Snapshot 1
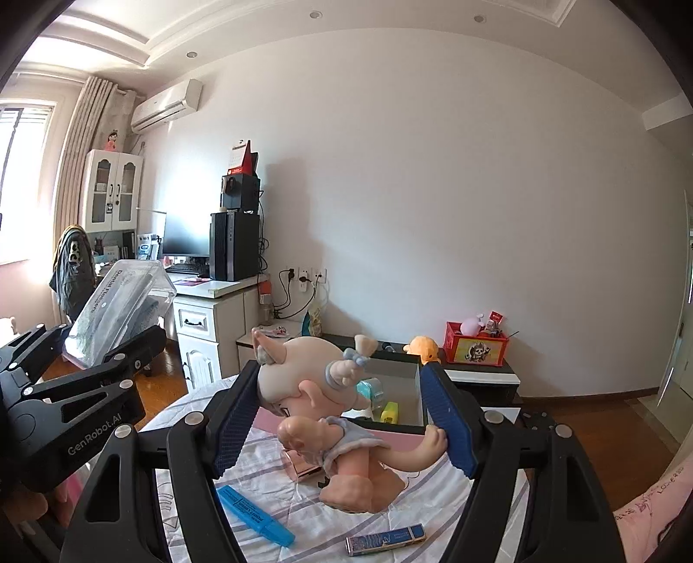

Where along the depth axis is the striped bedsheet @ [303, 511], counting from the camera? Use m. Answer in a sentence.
As far as I can tell, the striped bedsheet @ [303, 511] is 0.22 m from the camera.
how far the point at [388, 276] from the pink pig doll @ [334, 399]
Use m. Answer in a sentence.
In the real scene, the point at [388, 276] and the pink pig doll @ [334, 399] are separated by 1.43 m, point to point.
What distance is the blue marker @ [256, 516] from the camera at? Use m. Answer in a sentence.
The distance from the camera to the blue marker @ [256, 516] is 0.19 m.
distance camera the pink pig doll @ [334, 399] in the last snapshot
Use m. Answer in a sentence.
The range from the camera to the pink pig doll @ [334, 399] in the last snapshot is 0.09 m.
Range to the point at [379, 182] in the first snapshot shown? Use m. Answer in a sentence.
Looking through the camera, the point at [379, 182] in the first snapshot shown is about 1.40 m away.
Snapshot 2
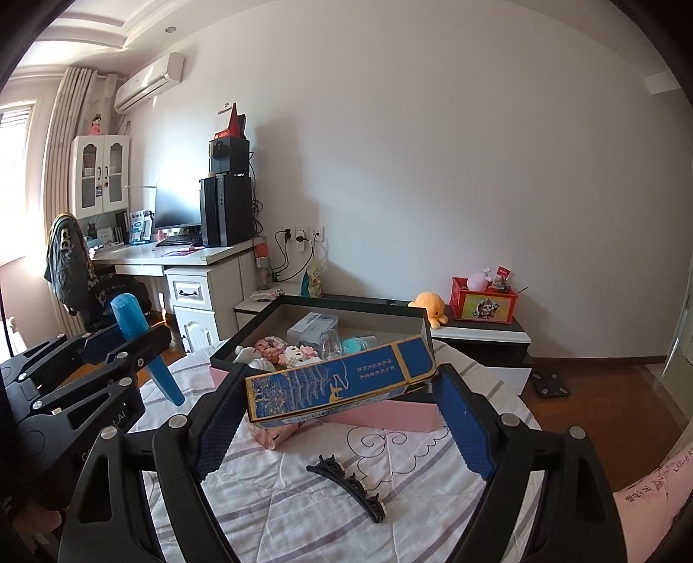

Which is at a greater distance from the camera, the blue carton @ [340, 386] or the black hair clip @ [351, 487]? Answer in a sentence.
For the blue carton @ [340, 386] versus the black hair clip @ [351, 487], the deeper object is the black hair clip.
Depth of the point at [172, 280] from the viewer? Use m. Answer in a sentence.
The point at [172, 280] lies at roughly 1.13 m from the camera.
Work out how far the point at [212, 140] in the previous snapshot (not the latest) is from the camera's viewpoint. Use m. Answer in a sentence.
The camera is separated from the point at [212, 140] in the previous snapshot (not the latest) by 1.56 m.
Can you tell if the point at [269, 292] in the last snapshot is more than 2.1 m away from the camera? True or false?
False.
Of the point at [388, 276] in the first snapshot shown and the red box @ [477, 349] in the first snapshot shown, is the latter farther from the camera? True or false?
False.
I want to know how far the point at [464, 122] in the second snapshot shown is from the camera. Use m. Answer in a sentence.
Relative to the camera, the point at [464, 122] in the second snapshot shown sits at a depth of 1.10 m.
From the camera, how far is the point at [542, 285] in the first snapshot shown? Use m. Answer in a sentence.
Along the camera's viewing axis, the point at [542, 285] in the first snapshot shown is 1.29 m out.
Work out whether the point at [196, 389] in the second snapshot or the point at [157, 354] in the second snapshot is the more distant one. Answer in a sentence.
Of the point at [196, 389] in the second snapshot and the point at [157, 354] in the second snapshot, the more distant from the viewpoint is the point at [196, 389] in the second snapshot.
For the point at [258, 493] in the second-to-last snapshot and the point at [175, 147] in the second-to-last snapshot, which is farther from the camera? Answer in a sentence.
For the point at [258, 493] in the second-to-last snapshot versus the point at [175, 147] in the second-to-last snapshot, the deeper object is the point at [175, 147] in the second-to-last snapshot.
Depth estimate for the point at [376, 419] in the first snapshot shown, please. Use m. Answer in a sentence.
The point at [376, 419] in the first snapshot shown sits 0.39 m from the camera.
